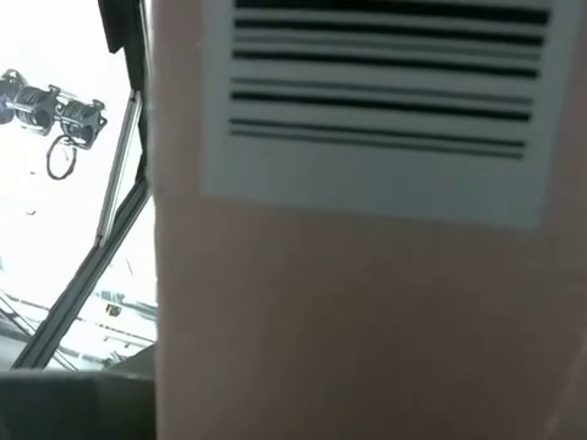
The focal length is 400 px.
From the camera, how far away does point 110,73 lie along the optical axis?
9.343 feet

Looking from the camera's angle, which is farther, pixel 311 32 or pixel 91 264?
pixel 91 264

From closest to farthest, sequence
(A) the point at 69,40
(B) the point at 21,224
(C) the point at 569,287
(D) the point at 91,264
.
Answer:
1. (C) the point at 569,287
2. (D) the point at 91,264
3. (A) the point at 69,40
4. (B) the point at 21,224

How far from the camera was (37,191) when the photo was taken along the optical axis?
3241 mm

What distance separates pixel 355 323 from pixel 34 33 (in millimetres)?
3460

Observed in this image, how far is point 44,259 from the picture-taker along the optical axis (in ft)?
11.780

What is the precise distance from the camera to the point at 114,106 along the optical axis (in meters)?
2.964

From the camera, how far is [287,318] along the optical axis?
49 mm

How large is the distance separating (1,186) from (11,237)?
0.513 m

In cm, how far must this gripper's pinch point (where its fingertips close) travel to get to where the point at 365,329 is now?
6.1

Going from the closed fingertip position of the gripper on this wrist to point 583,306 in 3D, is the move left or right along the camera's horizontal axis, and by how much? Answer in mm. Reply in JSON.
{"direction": "right", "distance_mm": 17}

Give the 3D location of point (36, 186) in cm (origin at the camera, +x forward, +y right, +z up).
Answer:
(321.3, -203.3, 26.6)

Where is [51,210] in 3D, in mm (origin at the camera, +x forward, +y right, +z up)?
(3357, -1996, 76)

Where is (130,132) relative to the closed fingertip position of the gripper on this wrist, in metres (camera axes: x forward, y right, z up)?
(0.682, -0.335, 0.191)

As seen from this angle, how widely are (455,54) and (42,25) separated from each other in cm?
341.8

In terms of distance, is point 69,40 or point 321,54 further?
point 69,40

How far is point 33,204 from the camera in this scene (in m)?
3.329

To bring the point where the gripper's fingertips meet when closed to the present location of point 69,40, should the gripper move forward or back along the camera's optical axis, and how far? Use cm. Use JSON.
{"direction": "forward", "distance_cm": 264.5}

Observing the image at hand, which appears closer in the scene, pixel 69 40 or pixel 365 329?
pixel 365 329

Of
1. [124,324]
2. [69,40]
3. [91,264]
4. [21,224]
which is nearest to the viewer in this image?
[91,264]

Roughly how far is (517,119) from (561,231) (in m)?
0.014

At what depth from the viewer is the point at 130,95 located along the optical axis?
2.433 ft

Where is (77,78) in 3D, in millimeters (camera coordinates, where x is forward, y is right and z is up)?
(2883, -1535, 1007)

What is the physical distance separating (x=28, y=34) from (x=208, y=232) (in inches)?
136.58

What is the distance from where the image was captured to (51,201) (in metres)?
3.297

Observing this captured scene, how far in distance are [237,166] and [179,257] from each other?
0.014 m

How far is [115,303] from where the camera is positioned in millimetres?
4083
